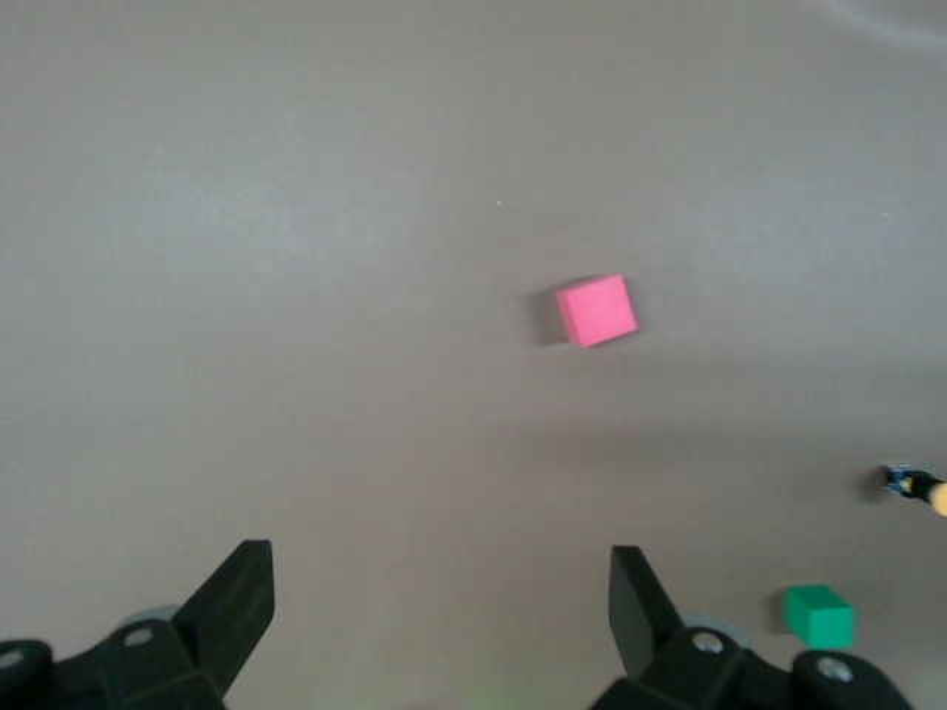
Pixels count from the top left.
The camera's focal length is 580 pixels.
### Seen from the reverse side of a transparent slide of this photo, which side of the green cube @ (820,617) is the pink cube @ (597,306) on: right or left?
right

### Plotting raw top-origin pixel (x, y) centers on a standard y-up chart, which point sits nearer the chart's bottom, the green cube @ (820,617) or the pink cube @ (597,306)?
the pink cube

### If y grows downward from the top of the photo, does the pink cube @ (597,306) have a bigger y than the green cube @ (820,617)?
no

